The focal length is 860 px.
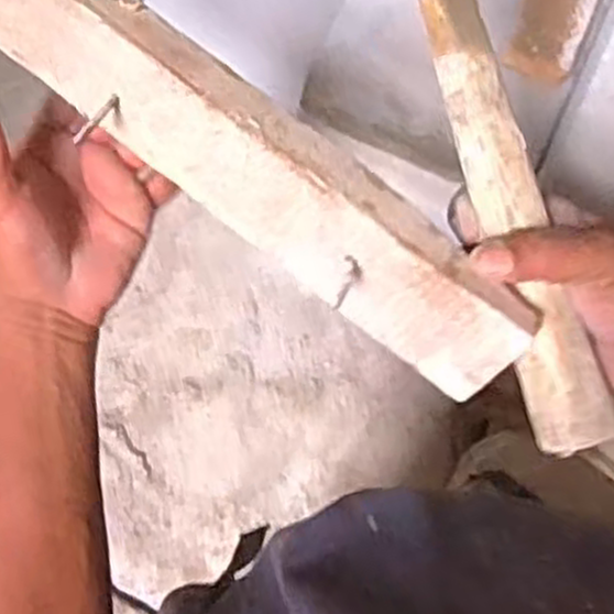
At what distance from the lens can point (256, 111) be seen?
38.8cm

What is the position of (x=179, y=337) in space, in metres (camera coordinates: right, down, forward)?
(-0.197, 0.042, 1.320)

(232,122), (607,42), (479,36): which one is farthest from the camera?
(607,42)

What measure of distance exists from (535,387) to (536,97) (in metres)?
0.348

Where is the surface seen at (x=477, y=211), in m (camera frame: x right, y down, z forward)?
(0.080, -0.047, 0.420)

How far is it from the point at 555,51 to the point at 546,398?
342 mm

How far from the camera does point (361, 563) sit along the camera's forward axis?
426 millimetres

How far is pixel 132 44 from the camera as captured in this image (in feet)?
1.246

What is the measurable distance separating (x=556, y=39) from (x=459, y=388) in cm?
35.6

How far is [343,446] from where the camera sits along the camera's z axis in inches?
51.40

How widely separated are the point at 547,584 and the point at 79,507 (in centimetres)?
20.9

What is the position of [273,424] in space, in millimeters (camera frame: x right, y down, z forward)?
(-55, 166, 1313)

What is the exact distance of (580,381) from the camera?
1.359 feet

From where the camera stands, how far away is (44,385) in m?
0.415

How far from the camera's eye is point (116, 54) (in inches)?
15.14

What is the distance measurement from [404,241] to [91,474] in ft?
0.611

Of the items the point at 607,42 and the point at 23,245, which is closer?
the point at 23,245

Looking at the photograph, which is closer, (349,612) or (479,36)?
(349,612)

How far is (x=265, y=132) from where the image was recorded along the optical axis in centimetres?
38.5

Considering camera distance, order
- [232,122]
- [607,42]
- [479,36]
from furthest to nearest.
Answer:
1. [607,42]
2. [479,36]
3. [232,122]

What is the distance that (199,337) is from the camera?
52.03 inches

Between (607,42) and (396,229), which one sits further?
(607,42)

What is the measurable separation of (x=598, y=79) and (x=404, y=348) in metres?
0.330
